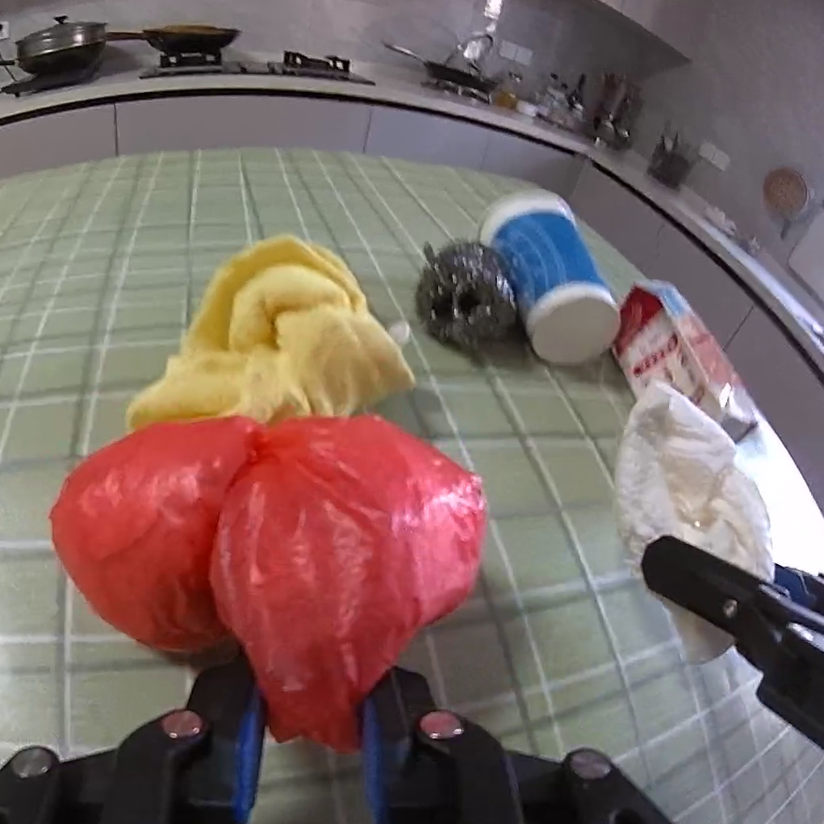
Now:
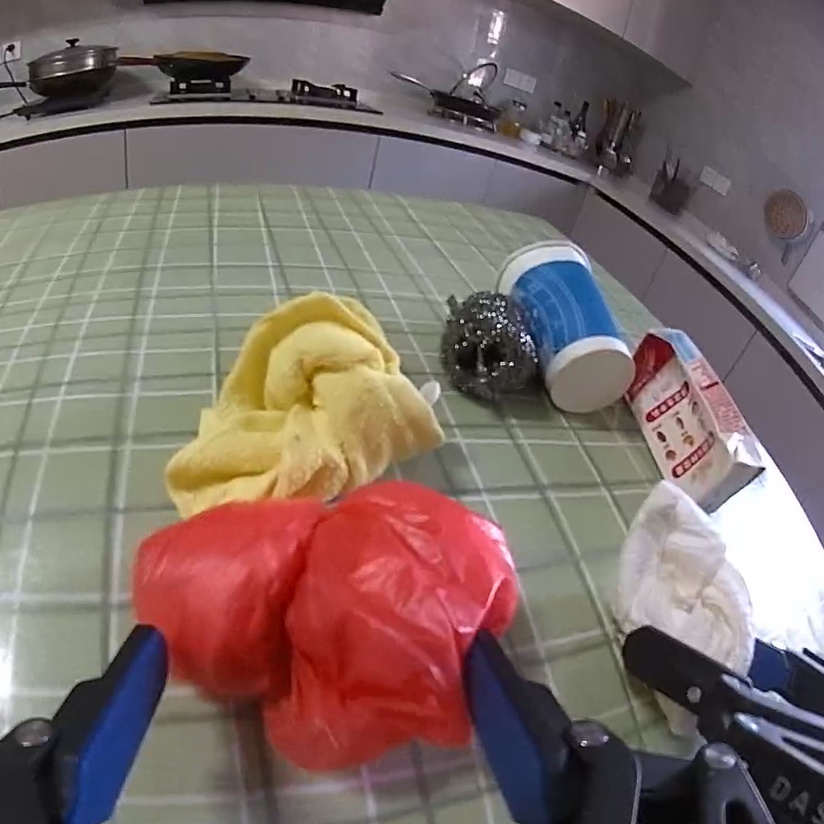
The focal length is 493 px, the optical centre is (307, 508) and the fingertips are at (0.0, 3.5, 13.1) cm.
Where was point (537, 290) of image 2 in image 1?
[516, 238]
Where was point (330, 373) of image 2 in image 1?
[292, 313]
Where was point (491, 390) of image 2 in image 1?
[469, 337]
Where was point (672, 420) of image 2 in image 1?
[661, 373]
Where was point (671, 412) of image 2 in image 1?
[660, 364]
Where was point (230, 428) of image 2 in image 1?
[192, 371]
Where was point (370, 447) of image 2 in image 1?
[334, 386]
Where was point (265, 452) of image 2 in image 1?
[225, 392]
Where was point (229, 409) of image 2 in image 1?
[193, 354]
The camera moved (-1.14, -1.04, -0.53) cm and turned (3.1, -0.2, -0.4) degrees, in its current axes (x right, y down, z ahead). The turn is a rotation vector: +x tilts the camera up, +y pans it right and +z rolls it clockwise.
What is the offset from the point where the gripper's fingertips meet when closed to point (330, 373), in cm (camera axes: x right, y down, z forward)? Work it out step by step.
Match in image 1: (292, 313)
Lens distortion: small
Corrected for the turn = (292, 313) rotated by (-3.1, 0.2, 0.4) degrees = (295, 343)
Parallax in x = 295 - 330 = -35 px
Pixels from centre = 295 - 307 = -12 px
Depth = (focal length × move right - pixels from centre × move ahead) / parallax = (493 × (-1.14) - (-12) × (-0.53)) / (-35) = (-562.02 - 6.36) / (-35) = -568.38 / (-35) = 16.2 cm
Right of the camera ≈ 0.8 cm
Down from the camera ≈ -4.6 cm
Offset = (right, down, depth) - fingertips = (0.8, -4.6, 16.2) - (0.0, 3.5, 13.1) = (0.8, -8.1, 3.1) cm
Between the fingers? no
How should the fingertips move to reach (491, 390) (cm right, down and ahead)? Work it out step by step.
Match in image 1: (469, 337)
Lens distortion: too large to triangulate
Estimated depth ≈ 21.3 cm
Right of the camera ≈ 8.6 cm
Down from the camera ≈ -5.5 cm
Offset = (right, down, depth) - fingertips = (8.6, -5.5, 21.3) - (0.0, 3.5, 13.1) = (8.6, -9.0, 8.2) cm
Between the fingers? no
